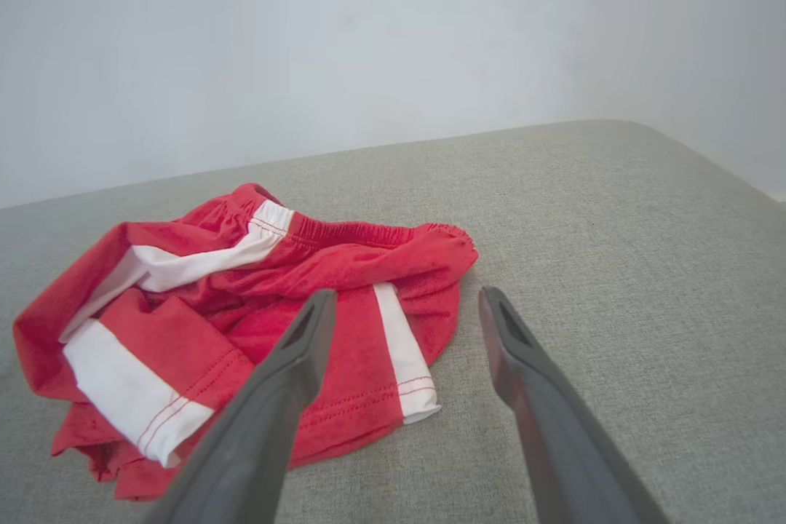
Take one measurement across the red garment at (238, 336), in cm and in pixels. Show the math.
Real size: about 24.2 cm
Endpoints: (48, 397), (473, 262)
Size in the image = sqrt((473 - 48)^2 + (397 - 262)^2) = 446 px
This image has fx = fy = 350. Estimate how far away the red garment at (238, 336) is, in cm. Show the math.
Distance from the camera = focal length * real size / size in the image = 350 * 24.2 / 446 = 19.0 cm
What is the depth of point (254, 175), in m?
0.409
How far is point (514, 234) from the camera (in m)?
0.273
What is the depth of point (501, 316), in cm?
9.8
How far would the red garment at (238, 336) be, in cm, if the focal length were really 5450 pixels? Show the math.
Distance from the camera = focal length * real size / size in the image = 5450 * 24.2 / 446 = 295.7 cm
